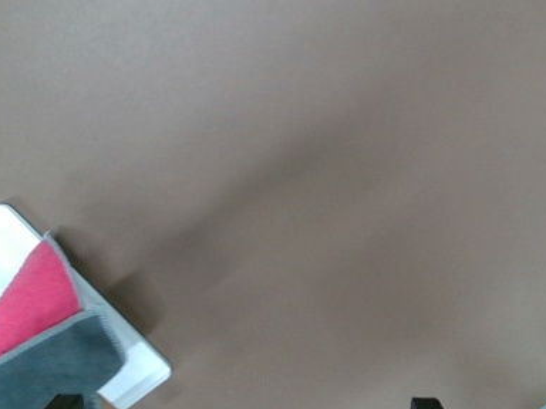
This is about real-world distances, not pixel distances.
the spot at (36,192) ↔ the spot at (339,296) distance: 12.3 inches.
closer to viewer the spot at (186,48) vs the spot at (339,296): The spot at (186,48).
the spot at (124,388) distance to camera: 22.4 inches.
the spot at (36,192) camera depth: 19.9 inches.
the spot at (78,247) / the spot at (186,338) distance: 5.6 inches.
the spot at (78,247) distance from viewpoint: 20.7 inches.
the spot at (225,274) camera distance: 21.7 inches.
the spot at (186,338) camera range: 22.4 inches.
